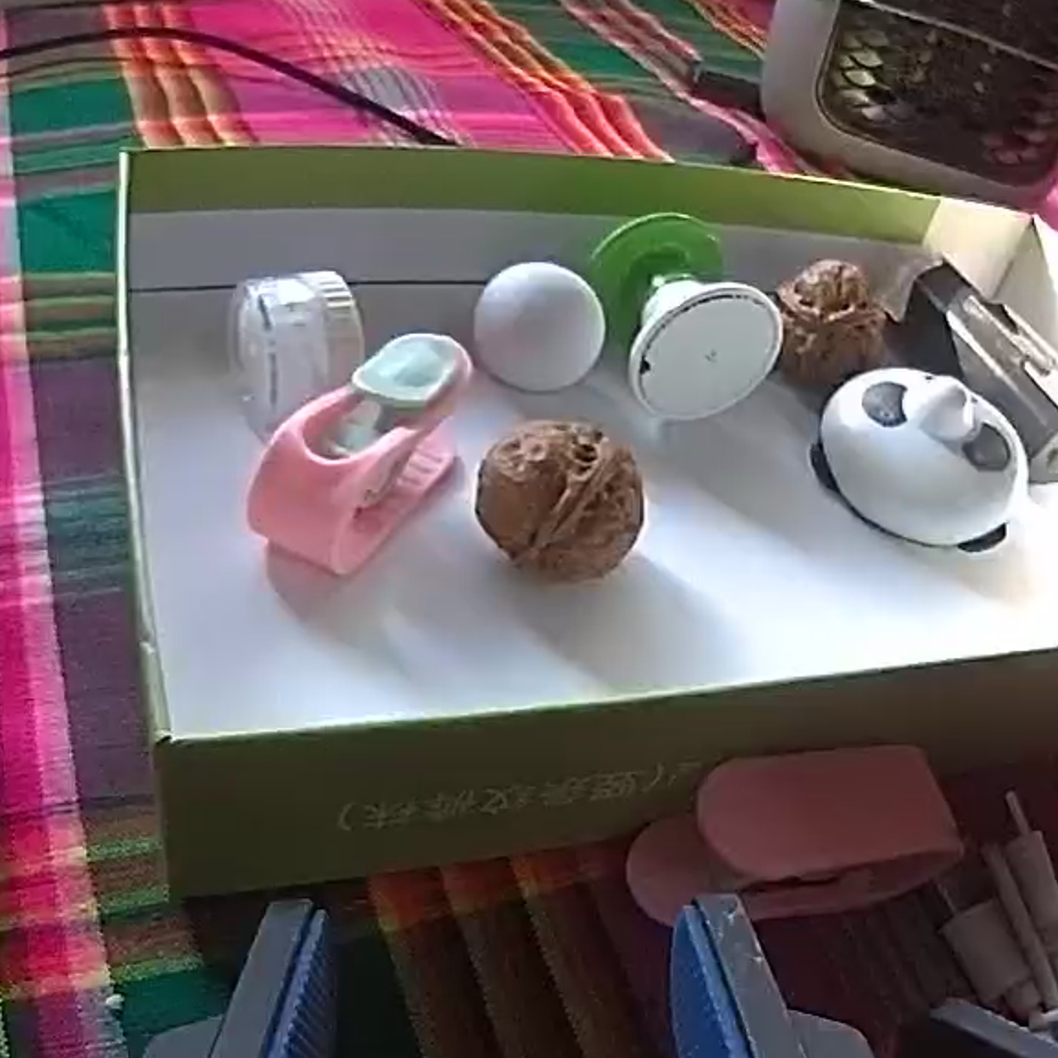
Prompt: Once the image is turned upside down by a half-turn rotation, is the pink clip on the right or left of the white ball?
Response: Right.

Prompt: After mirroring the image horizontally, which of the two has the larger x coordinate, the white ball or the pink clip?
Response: The pink clip.

